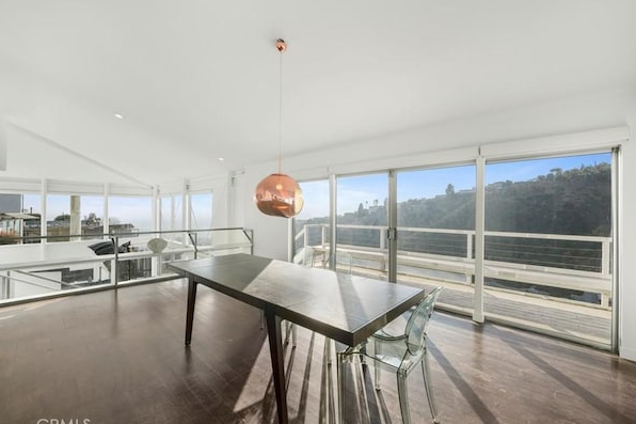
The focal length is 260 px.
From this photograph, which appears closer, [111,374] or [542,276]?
[111,374]

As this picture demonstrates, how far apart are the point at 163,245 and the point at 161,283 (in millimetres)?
701

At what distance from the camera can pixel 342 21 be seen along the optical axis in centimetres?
207

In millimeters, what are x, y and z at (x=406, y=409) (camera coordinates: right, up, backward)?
(466, -1034, -1397)

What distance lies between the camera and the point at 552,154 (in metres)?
2.64

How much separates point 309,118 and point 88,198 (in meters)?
8.40

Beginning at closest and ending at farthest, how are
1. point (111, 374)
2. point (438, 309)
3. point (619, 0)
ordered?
point (619, 0) → point (111, 374) → point (438, 309)

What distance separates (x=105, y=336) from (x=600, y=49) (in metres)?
5.04

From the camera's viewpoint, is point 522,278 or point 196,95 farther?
point 196,95

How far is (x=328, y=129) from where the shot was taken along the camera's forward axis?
3909 millimetres

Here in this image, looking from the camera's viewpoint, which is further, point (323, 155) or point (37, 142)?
point (37, 142)

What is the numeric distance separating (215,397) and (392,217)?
291 cm

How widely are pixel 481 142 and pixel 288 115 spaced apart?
8.13 ft

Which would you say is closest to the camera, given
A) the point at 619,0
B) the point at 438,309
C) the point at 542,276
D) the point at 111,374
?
the point at 619,0

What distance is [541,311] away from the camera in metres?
3.02

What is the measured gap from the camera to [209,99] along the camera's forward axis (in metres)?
3.61

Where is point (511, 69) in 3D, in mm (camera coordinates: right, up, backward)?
(1721, 1259, -2263)

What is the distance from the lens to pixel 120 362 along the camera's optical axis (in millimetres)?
2301

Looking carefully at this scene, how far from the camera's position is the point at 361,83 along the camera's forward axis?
2.79m

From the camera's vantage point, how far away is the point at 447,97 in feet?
9.08

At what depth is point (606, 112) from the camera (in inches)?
90.5

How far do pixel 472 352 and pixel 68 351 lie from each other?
363cm

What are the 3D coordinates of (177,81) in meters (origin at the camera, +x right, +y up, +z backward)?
(-1.72, 1.61, -3.29)
